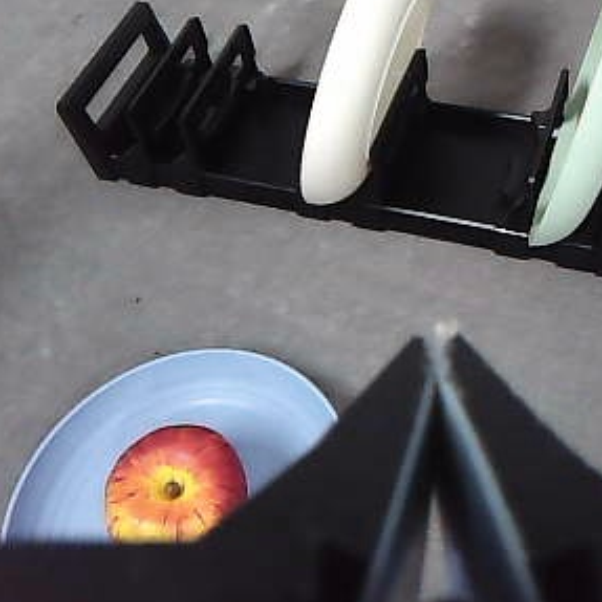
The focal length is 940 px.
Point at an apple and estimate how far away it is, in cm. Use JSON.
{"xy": [179, 479], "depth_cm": 50.6}
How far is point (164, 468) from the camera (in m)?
0.51
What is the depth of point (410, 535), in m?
0.10
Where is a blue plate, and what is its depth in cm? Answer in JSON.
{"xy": [267, 410], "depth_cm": 57.9}
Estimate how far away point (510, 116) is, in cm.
69.3
